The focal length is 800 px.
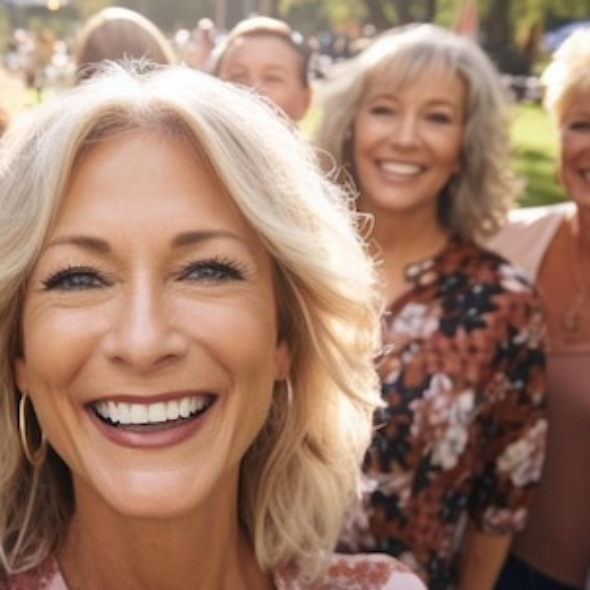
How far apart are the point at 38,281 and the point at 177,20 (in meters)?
55.2

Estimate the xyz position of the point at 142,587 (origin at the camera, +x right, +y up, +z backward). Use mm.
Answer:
(-303, -577, -1539)

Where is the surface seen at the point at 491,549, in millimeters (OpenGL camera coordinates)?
(591, -784, -2529)

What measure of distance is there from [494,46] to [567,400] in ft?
116

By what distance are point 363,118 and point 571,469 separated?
133 centimetres

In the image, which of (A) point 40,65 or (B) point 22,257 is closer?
(B) point 22,257

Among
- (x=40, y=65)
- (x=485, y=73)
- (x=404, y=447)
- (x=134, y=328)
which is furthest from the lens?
(x=40, y=65)

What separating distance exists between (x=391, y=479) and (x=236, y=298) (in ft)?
3.38

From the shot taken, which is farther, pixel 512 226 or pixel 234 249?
pixel 512 226

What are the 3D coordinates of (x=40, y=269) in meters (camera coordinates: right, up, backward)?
(-0.47, 0.05, -1.44)

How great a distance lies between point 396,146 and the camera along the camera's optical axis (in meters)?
2.69

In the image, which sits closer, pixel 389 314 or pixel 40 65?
pixel 389 314

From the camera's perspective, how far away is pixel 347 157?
2.92m

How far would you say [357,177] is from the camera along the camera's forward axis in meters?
2.81

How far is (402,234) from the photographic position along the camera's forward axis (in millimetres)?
2724

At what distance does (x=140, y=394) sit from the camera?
1.38 metres

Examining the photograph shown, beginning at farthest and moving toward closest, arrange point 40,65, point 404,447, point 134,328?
point 40,65 > point 404,447 > point 134,328

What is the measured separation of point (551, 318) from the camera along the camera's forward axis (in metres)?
2.82

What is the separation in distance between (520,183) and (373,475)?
3.80ft

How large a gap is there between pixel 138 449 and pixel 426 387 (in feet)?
3.66

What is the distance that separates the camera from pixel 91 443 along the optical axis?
4.64 ft

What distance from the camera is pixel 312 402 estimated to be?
181cm

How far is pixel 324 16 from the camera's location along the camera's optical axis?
74810 millimetres
